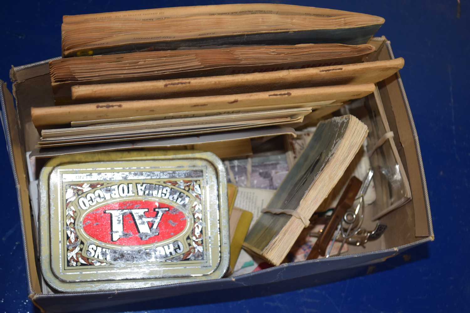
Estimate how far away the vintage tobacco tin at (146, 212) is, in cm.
49.5
